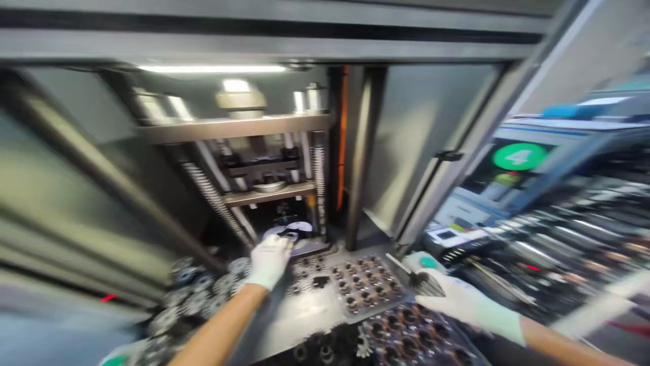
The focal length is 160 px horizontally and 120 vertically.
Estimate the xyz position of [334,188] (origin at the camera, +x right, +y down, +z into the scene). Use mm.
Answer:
(47, 26, 545)

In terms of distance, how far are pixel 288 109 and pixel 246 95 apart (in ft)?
0.25

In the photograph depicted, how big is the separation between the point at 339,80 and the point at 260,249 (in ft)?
1.75

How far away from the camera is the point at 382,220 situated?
2.121 ft

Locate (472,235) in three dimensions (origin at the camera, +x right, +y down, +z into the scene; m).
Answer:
(0.514, 0.237, 0.540)

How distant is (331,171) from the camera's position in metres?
0.49

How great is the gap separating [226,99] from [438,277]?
0.58m

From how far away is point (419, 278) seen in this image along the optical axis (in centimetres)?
34.4

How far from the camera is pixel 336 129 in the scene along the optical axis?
0.41 metres

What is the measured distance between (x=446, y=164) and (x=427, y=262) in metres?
0.37

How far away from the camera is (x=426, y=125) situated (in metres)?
0.36

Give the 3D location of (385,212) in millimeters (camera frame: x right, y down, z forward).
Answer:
(250, 154, 618)

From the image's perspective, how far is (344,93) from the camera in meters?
0.36

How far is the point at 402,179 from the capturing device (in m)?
0.48

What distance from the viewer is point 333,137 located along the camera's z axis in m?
0.42

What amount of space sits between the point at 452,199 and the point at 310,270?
1034 millimetres

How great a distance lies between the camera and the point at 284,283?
0.53 meters

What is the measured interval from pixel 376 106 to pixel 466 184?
1010 mm
